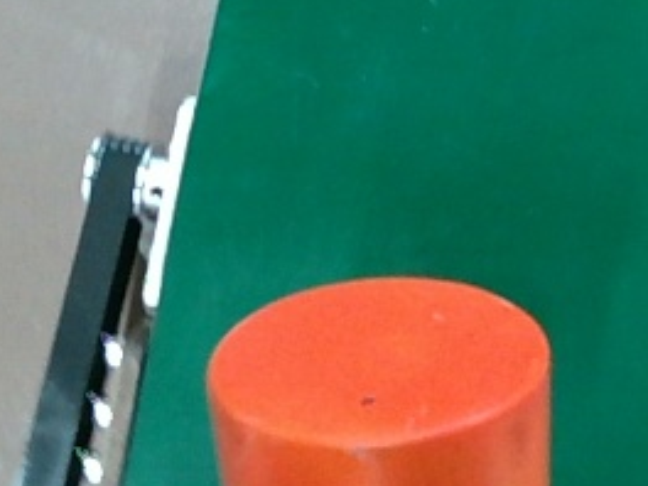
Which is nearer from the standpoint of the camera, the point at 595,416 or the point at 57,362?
the point at 595,416

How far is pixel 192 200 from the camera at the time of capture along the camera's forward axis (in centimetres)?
21.7

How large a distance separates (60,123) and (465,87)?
0.130m

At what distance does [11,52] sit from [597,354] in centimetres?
18.4

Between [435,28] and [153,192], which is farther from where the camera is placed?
[153,192]

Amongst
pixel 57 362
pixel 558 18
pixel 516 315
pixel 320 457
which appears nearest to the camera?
pixel 320 457

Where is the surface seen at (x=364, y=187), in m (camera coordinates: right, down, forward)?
(0.010, -0.012, 0.215)

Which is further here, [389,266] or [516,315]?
[389,266]

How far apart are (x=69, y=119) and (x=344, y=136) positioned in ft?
0.346

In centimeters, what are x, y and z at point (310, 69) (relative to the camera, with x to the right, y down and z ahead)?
(-0.3, -3.8, 21.2)

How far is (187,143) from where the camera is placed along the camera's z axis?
216 mm

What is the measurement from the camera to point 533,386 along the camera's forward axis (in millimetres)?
118

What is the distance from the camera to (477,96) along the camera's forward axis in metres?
0.211

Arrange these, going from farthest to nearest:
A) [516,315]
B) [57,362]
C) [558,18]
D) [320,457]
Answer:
1. [57,362]
2. [558,18]
3. [516,315]
4. [320,457]

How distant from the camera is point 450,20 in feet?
0.686

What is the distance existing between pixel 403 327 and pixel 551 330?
0.095 metres

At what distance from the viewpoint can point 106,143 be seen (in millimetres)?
251

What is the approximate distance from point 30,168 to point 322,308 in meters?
0.171

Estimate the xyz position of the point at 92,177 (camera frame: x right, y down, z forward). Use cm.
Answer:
(-5.7, -1.7, 24.9)

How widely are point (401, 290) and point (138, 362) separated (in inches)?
4.12

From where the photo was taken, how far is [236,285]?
0.220 meters

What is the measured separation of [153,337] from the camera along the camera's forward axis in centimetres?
22.2

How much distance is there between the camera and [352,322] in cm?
13.5
